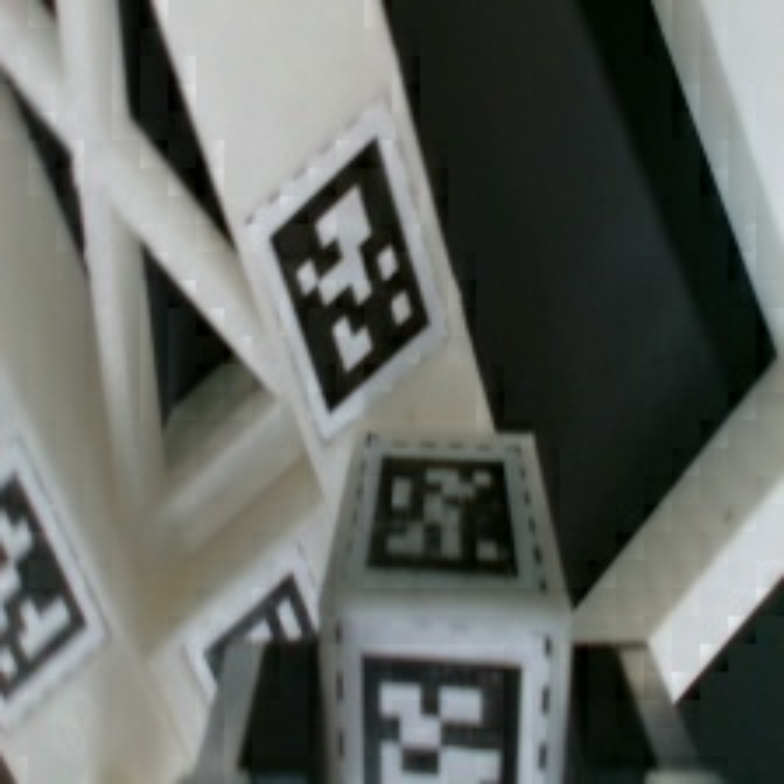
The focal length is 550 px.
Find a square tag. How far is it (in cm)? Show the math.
Location: (341, 250)
Endpoints: (277, 297), (422, 248)
Size in the image = √((422 - 277)² + (297 - 248)²) = 153 px
Actual size ≈ 2.6 cm
Depth = focal length × actual size / size in the image = 550 × 2.6 / 153 = 9.3 cm
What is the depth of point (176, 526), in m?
0.113
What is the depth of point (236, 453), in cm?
11.0
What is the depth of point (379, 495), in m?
0.078
